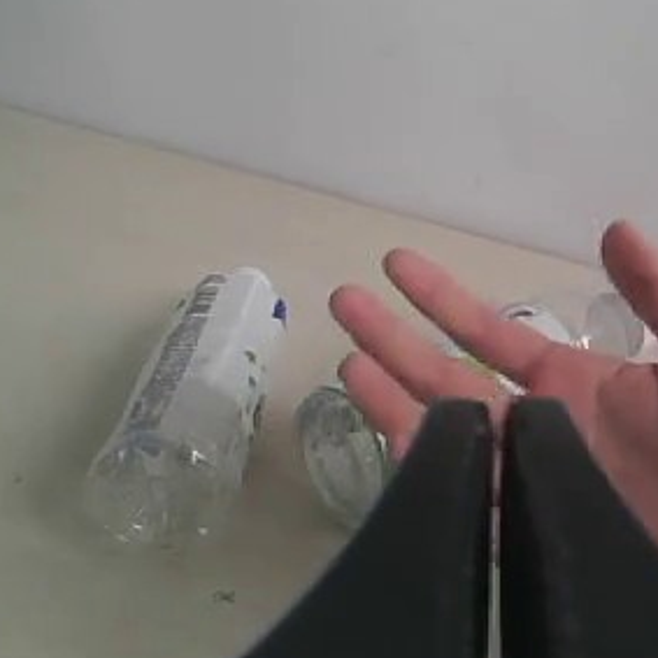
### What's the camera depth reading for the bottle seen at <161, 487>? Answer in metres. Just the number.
0.509

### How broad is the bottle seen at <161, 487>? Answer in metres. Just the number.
0.061

